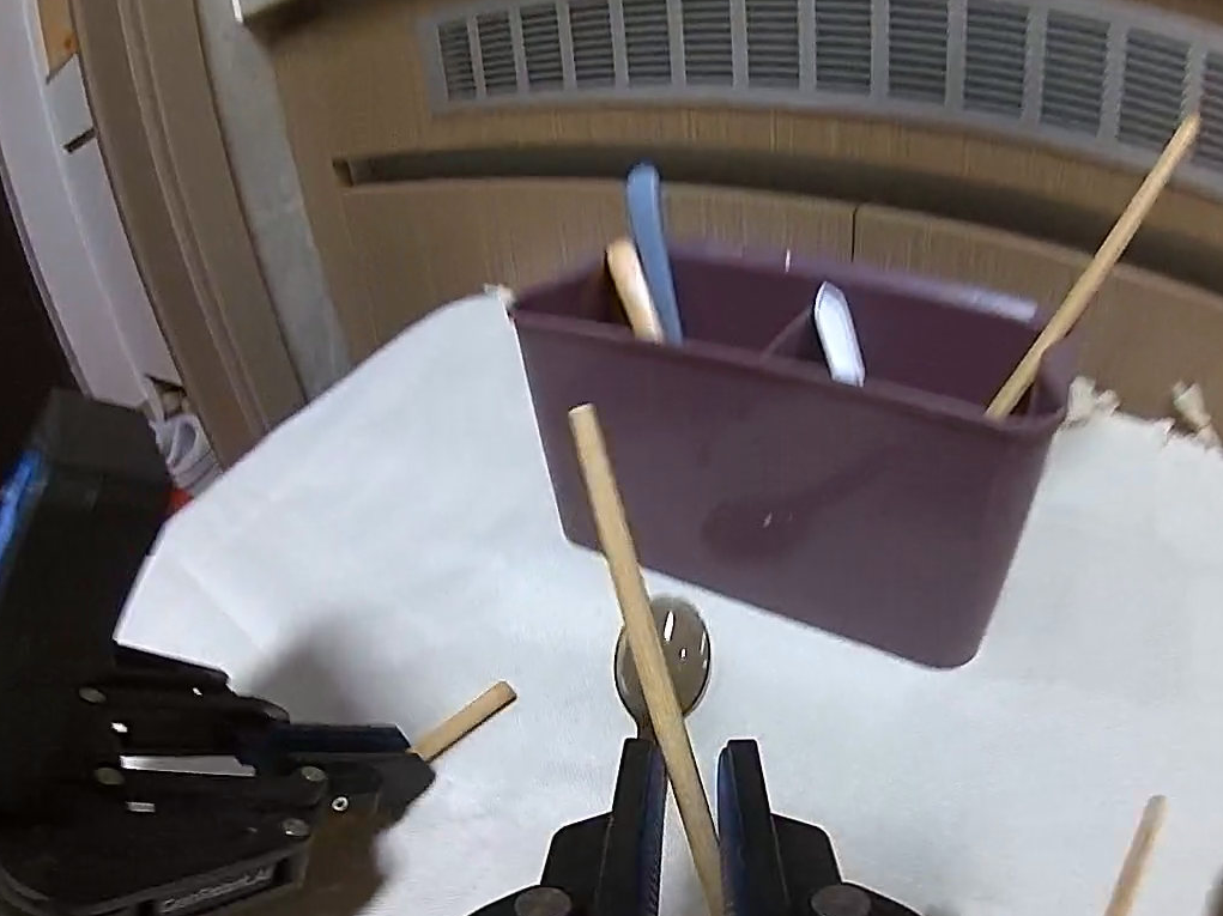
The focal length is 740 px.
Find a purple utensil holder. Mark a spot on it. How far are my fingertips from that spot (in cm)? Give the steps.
Where the fingertips would meet: pixel (694, 771), depth ≈ 12.9 cm
Purple utensil holder: pixel (869, 514), depth ≈ 22.1 cm
Ahead = object depth - fingertip depth = 22.1 - 12.9 = 9.2 cm
Right of the fingertips ≈ 5.4 cm
Down from the fingertips ≈ -5.3 cm
Distance = √(ahead² + right² + down²) = √(9.2² + 5.4² + (-5.3)²) = 11.9 cm
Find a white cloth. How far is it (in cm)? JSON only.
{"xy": [382, 562], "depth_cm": 31.0}
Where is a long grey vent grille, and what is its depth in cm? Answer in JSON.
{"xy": [1022, 60], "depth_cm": 25.0}
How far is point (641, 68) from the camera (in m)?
0.34
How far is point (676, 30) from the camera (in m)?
0.32
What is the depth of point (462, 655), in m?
0.27
